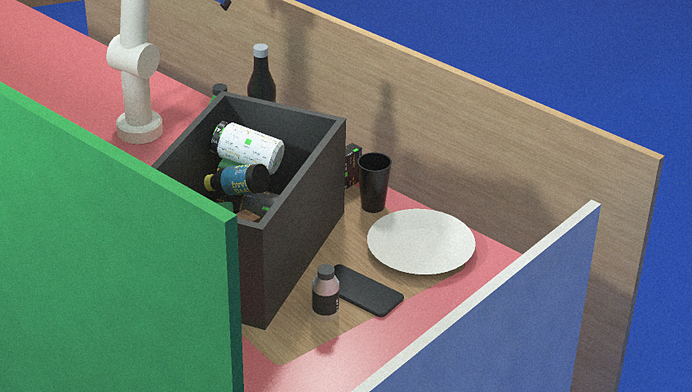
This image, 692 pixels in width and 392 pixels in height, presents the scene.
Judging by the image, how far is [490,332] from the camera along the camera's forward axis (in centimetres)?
205.9

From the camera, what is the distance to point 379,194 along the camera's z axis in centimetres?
244.7

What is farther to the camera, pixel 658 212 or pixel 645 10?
pixel 645 10

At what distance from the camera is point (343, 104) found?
3008 mm

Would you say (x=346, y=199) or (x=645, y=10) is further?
(x=645, y=10)

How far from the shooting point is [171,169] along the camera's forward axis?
88.79 inches

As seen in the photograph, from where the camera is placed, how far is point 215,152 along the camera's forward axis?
2347 millimetres

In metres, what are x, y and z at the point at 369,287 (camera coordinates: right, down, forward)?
(0.042, 0.166, 2.273)

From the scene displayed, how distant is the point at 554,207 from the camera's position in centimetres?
269.5

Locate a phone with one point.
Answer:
[366,291]

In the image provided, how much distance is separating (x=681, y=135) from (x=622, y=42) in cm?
65.6

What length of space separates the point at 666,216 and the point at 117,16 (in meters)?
1.735

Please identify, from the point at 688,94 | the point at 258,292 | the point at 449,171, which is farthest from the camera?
the point at 688,94

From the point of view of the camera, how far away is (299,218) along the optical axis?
87.53 inches

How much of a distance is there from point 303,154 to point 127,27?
0.464m

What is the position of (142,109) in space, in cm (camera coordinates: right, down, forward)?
(-43.1, -18.2, 263.7)

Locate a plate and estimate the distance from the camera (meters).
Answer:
(421,241), 2.395 meters

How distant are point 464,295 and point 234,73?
3.951ft

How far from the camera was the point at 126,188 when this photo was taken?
1563mm
